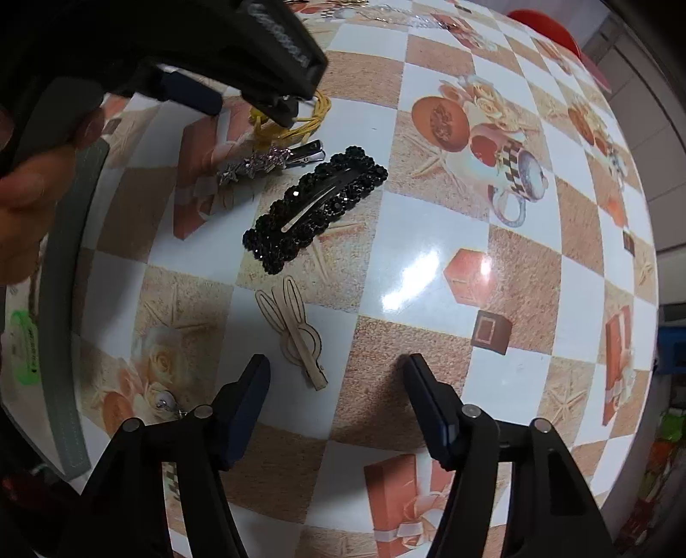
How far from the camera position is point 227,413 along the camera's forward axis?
0.243 feet

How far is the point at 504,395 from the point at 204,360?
0.550 feet

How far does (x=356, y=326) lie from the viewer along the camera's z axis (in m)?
0.125

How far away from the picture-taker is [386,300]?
126 millimetres

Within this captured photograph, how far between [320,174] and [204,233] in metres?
0.071

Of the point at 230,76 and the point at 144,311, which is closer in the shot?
the point at 230,76

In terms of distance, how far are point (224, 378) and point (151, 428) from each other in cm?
5.9

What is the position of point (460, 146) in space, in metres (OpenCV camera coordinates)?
(0.079, -0.093, 0.135)

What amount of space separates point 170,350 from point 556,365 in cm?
23.5

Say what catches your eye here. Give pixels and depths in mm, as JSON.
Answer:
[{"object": "wooden rabbit clip", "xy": [296, 330], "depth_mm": 125}, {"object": "silver star clip", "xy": [266, 165], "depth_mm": 126}, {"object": "black beaded snap clip", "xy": [317, 206], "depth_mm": 124}]

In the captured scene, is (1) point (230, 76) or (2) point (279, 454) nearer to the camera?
(1) point (230, 76)

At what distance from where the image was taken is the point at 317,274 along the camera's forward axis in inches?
5.04

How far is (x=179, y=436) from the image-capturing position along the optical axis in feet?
0.199

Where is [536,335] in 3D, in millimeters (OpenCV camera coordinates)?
(120, 25, 123)

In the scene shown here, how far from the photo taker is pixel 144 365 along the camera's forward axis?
0.407 ft

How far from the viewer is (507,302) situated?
12.5 centimetres

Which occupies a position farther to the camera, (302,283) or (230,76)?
(302,283)

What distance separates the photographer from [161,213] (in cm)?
13.3
